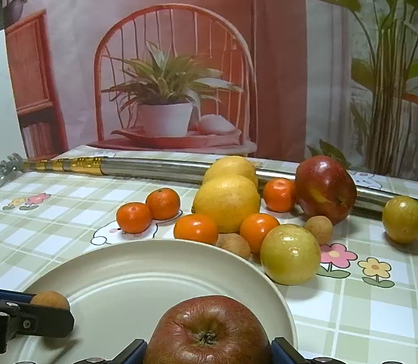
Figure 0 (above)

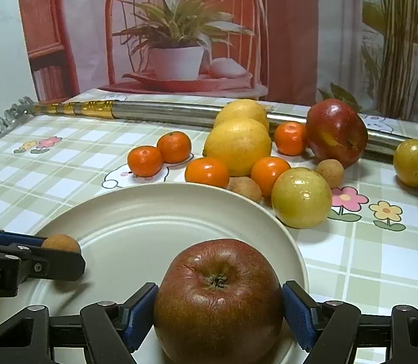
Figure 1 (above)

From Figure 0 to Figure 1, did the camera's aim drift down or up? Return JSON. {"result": "down"}
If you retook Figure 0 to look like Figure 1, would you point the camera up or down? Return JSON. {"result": "down"}
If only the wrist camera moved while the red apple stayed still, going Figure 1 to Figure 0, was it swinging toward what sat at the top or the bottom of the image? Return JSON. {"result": "the top"}
